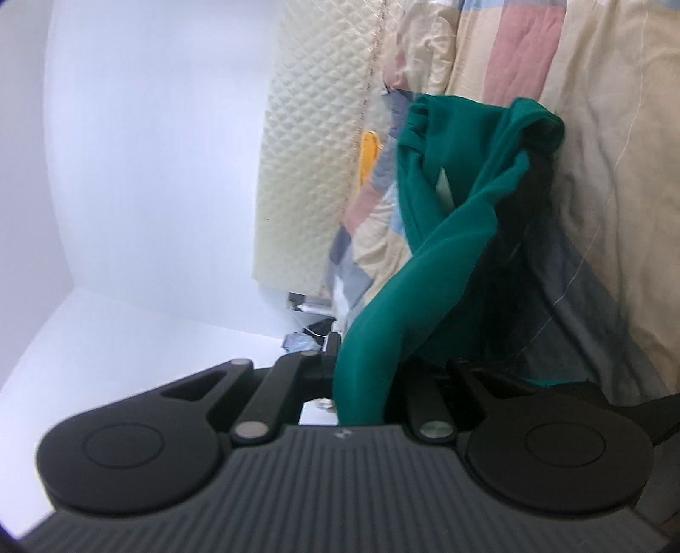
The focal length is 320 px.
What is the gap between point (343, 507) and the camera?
0.125 ft

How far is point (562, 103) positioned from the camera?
24.2 centimetres

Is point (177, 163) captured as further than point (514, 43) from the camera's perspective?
Yes

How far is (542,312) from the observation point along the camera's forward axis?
0.25 metres

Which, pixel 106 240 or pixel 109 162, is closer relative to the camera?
pixel 109 162

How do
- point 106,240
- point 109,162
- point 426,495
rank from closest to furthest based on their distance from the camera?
point 426,495 → point 109,162 → point 106,240

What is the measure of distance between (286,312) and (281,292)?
14.9cm

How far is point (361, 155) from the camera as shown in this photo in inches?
44.14

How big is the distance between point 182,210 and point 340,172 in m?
0.86

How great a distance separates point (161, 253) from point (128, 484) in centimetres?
186.5

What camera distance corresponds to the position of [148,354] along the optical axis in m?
1.56

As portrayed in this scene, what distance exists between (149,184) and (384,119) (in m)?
1.20

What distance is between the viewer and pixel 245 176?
1.34m

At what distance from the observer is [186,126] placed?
1204 mm

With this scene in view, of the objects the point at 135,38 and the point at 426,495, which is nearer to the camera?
the point at 426,495

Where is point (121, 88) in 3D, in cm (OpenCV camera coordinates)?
(-109.6, -86.0, 106.4)

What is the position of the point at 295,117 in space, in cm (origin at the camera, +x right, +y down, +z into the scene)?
(-19.1, -55.8, 109.2)

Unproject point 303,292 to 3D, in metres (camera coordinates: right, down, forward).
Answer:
(-0.214, 0.139, 1.577)

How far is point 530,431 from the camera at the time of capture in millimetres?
50

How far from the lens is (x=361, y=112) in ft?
3.49

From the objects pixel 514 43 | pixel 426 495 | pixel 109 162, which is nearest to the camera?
pixel 426 495

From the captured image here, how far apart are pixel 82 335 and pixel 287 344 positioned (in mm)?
1386

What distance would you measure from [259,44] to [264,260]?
100.5 centimetres
